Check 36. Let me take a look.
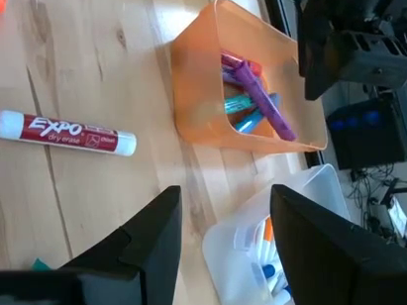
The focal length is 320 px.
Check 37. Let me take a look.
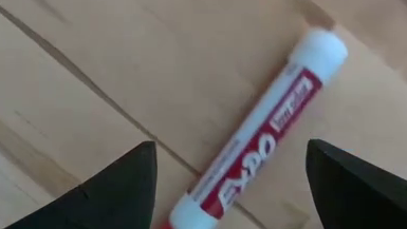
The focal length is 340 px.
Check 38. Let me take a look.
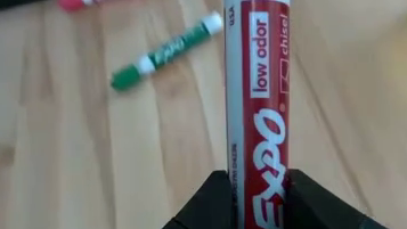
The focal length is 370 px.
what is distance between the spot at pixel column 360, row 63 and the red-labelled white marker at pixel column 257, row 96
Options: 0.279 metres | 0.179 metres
0.279 metres
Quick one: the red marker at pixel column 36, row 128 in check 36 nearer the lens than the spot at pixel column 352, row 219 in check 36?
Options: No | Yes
Yes
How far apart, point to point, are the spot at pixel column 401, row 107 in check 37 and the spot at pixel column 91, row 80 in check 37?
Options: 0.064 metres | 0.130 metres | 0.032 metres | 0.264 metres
0.130 metres
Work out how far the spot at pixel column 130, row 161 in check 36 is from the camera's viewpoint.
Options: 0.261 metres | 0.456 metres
0.261 metres
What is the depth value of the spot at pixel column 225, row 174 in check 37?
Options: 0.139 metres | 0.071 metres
0.139 metres
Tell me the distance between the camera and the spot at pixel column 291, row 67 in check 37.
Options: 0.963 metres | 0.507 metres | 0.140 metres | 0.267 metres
0.140 metres
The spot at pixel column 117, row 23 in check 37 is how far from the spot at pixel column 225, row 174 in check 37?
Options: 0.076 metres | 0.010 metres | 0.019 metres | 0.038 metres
0.076 metres
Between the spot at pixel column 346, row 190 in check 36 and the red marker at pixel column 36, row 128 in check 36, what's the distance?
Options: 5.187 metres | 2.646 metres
2.646 metres
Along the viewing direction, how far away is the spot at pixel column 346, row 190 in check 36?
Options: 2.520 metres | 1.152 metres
2.520 metres
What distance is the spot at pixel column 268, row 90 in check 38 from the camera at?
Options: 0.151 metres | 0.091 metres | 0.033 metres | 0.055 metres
0.091 metres
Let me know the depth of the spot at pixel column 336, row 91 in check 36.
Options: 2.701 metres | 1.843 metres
2.701 metres
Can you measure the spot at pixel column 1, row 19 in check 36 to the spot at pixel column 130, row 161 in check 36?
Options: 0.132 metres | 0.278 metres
0.132 metres
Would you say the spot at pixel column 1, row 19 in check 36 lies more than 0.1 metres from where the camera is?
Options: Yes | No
Yes
